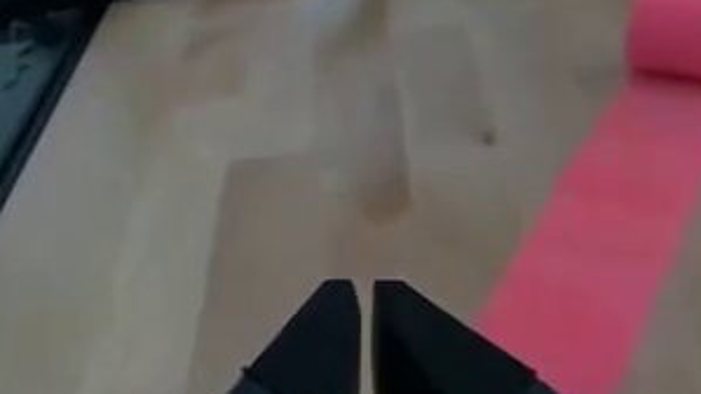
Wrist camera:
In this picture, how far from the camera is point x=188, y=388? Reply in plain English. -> About 26.7 cm from the camera.
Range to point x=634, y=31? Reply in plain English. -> Approximately 35.8 cm.
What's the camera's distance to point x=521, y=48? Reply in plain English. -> Somewhere near 41.4 cm.
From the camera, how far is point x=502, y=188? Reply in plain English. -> Around 32.7 cm.
